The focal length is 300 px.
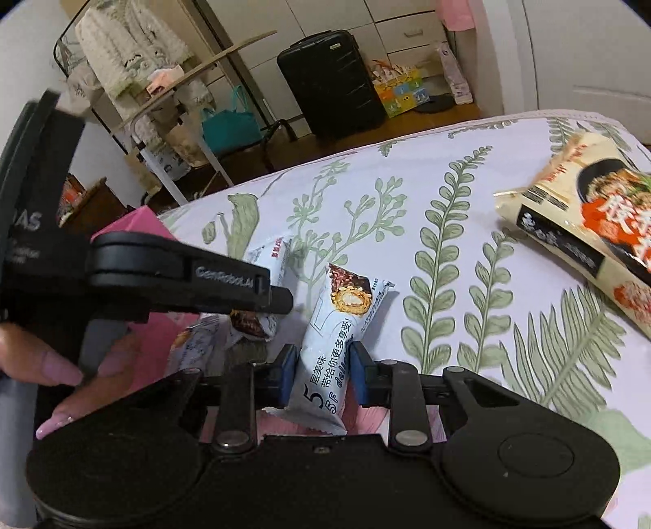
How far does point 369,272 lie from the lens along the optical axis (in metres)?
0.22

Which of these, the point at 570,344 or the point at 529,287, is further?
the point at 529,287

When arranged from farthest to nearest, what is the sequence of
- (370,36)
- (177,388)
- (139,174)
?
(139,174) > (370,36) > (177,388)

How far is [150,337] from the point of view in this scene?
0.22 m

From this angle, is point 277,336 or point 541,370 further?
point 277,336

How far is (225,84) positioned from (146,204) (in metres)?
0.96

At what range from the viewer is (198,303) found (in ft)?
0.38

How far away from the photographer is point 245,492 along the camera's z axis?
0.137ft

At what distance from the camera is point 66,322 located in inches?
3.65

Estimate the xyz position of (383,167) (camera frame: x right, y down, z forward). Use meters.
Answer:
(0.067, -0.123, 0.301)

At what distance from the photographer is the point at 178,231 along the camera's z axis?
0.43 meters

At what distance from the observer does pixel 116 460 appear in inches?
1.65

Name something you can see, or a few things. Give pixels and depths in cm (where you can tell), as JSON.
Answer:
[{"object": "pink box", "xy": [138, 220], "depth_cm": 22.6}, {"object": "small wrapped snack", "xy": [191, 346], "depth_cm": 22.4}, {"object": "suitcase", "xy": [329, 81], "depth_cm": 118.2}, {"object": "large noodle packet", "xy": [589, 228]}]

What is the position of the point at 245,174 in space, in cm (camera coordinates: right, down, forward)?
(-37.3, -54.1, 141.3)

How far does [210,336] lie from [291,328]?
0.233ft

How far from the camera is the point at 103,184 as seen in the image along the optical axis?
1160 mm

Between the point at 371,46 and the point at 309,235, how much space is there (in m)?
1.50

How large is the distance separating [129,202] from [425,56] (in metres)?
1.96
